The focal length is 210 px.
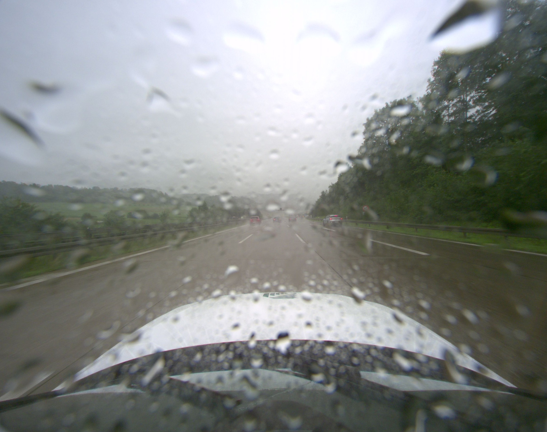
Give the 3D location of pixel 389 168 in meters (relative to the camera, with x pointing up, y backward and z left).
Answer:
(8.46, -36.38, -20.68)

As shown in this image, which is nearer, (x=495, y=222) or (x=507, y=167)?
(x=507, y=167)

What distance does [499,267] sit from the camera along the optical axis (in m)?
5.63

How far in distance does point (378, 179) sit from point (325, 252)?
4220 centimetres

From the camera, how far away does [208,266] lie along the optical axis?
6.51 metres

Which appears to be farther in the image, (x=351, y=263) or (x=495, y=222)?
(x=495, y=222)

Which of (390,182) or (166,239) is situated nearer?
(166,239)

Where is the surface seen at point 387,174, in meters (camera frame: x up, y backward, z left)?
(7.41, -36.80, -20.61)

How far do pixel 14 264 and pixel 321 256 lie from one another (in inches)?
374

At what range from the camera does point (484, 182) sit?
43.3 ft

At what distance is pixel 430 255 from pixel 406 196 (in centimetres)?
2311

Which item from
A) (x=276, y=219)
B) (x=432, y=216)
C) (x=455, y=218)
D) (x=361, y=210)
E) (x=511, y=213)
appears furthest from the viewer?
(x=276, y=219)

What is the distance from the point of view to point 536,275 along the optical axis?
4.79 metres

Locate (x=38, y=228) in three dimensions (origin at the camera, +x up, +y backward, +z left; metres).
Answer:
(-1.66, -29.01, 32.39)

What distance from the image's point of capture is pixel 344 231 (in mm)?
25760

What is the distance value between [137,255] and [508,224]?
68.0ft

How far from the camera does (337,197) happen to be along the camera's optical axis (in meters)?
62.9

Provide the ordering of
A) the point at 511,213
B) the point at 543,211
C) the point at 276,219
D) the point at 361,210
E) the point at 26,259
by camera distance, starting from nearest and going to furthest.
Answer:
the point at 26,259 < the point at 543,211 < the point at 511,213 < the point at 361,210 < the point at 276,219

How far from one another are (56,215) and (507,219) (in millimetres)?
49445

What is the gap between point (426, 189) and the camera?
24.0 metres

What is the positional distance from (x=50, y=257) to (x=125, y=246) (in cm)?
283

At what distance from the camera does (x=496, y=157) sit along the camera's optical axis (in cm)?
1172

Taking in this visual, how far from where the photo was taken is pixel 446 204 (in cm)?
1726
